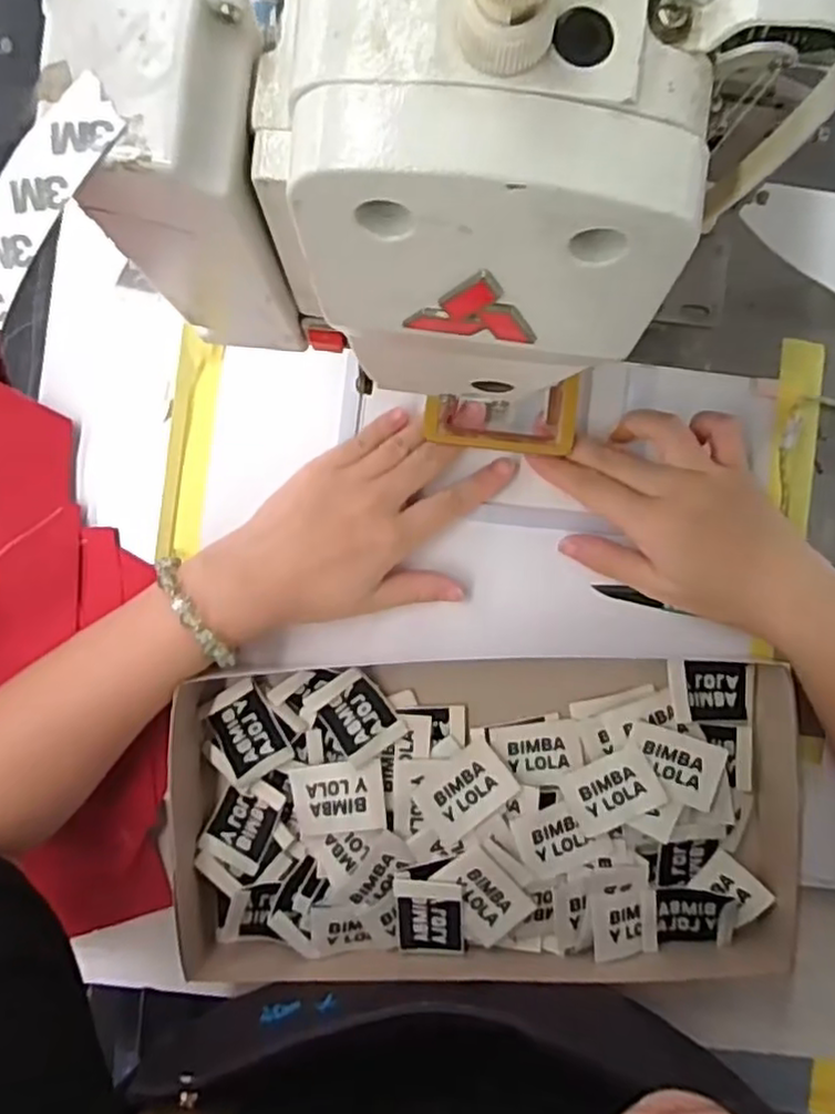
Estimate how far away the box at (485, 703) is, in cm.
38.5
